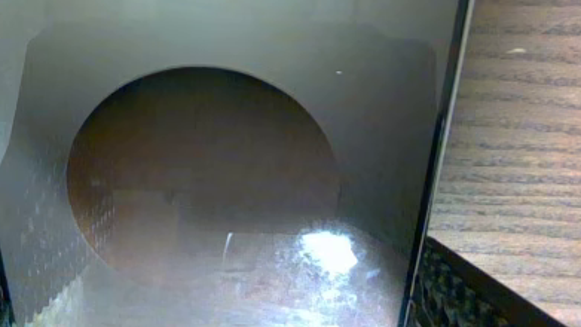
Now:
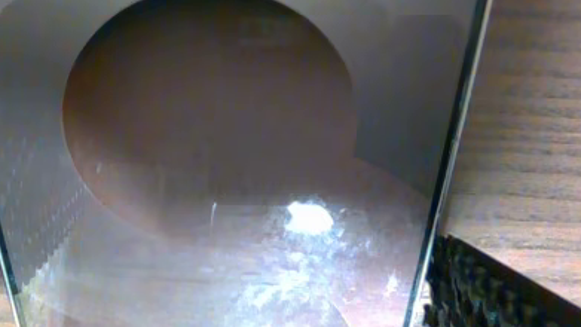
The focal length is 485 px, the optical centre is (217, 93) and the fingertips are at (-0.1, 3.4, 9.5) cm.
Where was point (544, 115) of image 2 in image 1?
[476, 181]
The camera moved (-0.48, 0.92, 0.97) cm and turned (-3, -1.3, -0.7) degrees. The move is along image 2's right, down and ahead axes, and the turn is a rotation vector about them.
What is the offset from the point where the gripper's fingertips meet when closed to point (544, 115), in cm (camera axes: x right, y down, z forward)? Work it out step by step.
In image 1: (476, 181)
Lens distortion: small
With the camera's turn undone = (476, 181) rotated by (3, 1.3, 0.7) degrees = (487, 159)
Parallax in x = 487 - 544 = -57 px
Pixels from centre = 487 - 217 = 270 px
Depth = (focal length * move right - pixels from centre * move ahead) / parallax = (485 * (-0.48) - 270 * 0.97) / (-57) = (-232.8 - 261.9) / (-57) = -494.7 / (-57) = 8.7 cm
Right of the camera = (x - centre x) * depth / focal length = (544 - 217) * 8.7 / 485 = 5.9 cm
Down from the camera = (y - centre y) * depth / focal length = (115 - 93) * 8.7 / 485 = 0.4 cm
Offset = (right, down, depth) - fingertips = (5.9, 0.4, 8.7) - (-0.1, 3.4, 9.5) = (6.0, -3.0, -0.8) cm
Is that point where the fingertips would close? no
